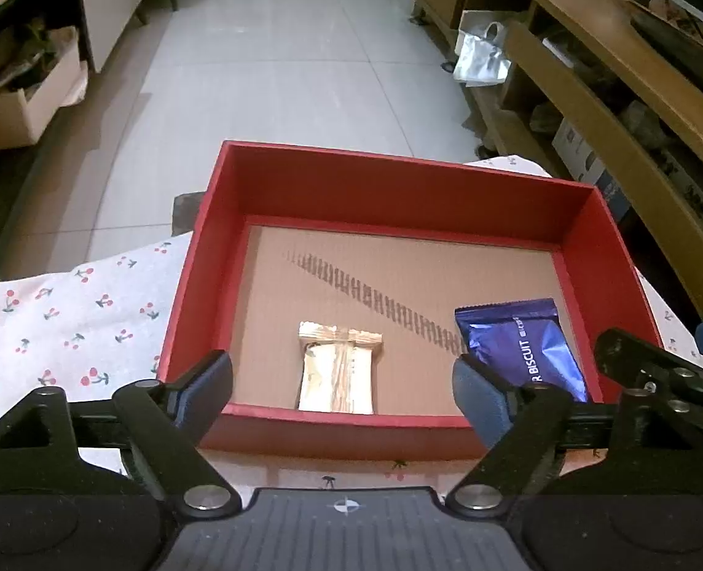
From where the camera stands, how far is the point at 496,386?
0.109 m

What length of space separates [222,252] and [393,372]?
13.3cm

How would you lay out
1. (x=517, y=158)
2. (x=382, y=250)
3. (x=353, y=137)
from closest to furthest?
1. (x=382, y=250)
2. (x=517, y=158)
3. (x=353, y=137)

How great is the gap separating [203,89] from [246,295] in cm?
84.0

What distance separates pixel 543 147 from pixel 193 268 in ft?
2.293

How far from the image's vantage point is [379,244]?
34.4cm

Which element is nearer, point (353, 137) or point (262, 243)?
point (262, 243)

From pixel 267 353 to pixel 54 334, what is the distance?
146mm

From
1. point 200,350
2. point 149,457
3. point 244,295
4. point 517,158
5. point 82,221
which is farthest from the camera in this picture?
point 82,221

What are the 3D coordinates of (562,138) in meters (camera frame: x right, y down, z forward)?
(0.370, -0.251, 0.711)

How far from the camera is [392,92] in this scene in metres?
1.033

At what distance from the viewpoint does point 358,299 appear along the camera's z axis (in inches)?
12.24

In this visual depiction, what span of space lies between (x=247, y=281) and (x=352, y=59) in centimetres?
100.9

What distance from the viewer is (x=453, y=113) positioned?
1.000m

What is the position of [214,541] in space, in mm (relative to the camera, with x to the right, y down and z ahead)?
(-18, 34, 51)

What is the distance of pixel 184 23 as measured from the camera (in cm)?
118.6

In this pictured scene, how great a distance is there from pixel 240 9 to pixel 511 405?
1565mm

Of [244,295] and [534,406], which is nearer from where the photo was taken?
[534,406]

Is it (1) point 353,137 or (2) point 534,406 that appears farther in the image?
(1) point 353,137

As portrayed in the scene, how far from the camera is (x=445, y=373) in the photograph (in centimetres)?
28.6

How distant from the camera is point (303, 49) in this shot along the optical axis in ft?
3.706

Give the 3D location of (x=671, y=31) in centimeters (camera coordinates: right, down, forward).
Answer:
(55.9, -42.7, 55.7)

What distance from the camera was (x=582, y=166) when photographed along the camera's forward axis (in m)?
0.657
